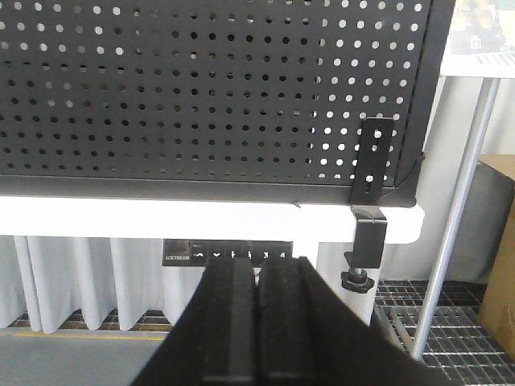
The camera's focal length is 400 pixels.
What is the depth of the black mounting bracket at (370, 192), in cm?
41.6
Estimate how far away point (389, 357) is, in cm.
6.7
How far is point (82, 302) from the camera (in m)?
1.302
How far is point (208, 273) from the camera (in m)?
0.100
